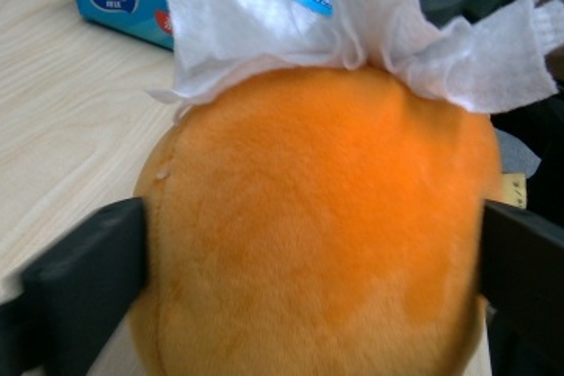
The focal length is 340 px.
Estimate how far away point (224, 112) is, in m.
0.081
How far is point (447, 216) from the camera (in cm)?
7.8
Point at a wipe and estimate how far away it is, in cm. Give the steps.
Location: (472, 66)
Edge pixels: (176, 56), (544, 56)
Span in the image = 544 - 176 = 368 px
Real span ~ 8.7 cm
Depth = focal length * real span / span in the image = 340 * 8.7 / 368 = 8.0 cm
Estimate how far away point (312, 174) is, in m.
0.072
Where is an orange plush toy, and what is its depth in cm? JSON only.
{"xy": [320, 176], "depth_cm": 7.1}
